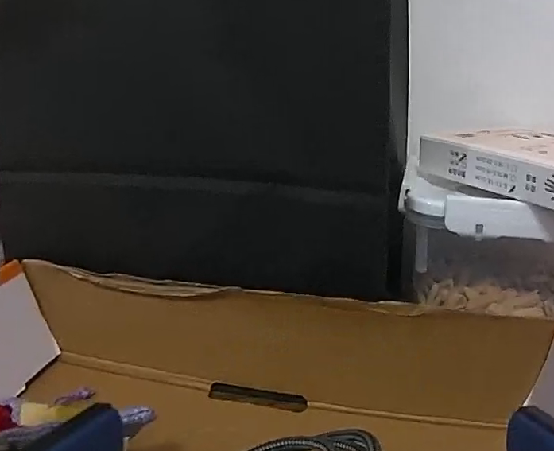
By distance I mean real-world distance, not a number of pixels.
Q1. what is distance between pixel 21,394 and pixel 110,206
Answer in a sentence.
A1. Pixel 110,206 lies at a distance from pixel 21,394 of about 129 millimeters.

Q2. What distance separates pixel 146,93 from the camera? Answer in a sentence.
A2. The camera sees pixel 146,93 at a depth of 312 millimeters.

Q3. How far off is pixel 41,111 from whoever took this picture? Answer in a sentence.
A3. The distance from the camera to pixel 41,111 comes out to 335 millimeters.

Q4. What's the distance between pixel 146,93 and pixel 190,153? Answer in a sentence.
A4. Going straight from pixel 146,93 to pixel 190,153 covers 42 millimeters.

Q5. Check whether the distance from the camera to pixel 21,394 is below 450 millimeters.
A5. Yes

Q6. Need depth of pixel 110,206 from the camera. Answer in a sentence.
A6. The camera sees pixel 110,206 at a depth of 335 millimeters.

